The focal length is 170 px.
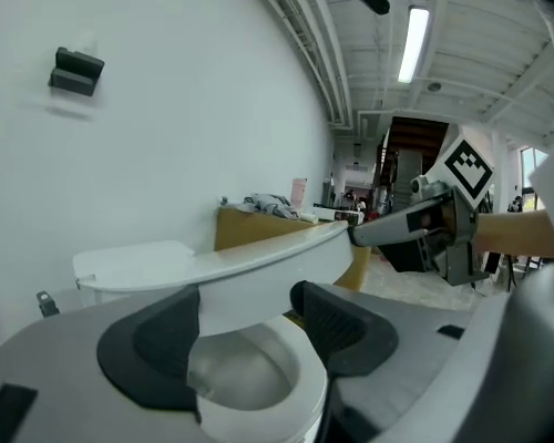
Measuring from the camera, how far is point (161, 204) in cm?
63.3

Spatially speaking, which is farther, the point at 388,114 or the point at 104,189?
the point at 388,114

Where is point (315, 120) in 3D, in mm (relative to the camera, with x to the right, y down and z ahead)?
(653, -1593, 2393)

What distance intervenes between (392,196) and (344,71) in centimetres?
237.0

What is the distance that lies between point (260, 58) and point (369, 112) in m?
2.711

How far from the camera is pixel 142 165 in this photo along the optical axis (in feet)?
1.686

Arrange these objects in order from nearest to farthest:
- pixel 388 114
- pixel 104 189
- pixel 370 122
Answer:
pixel 104 189 → pixel 388 114 → pixel 370 122

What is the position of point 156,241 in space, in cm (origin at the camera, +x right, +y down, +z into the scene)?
(-54.6, 10.6, 65.1)

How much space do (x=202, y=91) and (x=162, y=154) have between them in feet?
1.344

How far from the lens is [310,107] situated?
7.013 feet

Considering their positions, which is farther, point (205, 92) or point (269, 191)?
point (269, 191)

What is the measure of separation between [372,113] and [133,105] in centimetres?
373.0

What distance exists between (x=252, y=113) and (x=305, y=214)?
81.0cm

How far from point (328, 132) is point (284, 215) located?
3425mm

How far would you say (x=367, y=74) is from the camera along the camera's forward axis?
1.985 m

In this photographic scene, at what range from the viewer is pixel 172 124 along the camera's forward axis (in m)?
0.576

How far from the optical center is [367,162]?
4.277m

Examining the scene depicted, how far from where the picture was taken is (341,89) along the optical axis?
7.025ft

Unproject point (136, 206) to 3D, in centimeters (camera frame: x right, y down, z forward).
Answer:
(-56.4, -5.0, 53.5)

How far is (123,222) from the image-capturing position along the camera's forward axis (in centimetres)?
49.5

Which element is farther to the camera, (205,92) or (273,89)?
(273,89)

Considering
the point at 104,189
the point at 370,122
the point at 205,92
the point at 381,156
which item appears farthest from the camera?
the point at 381,156

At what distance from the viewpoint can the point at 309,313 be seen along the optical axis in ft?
0.287
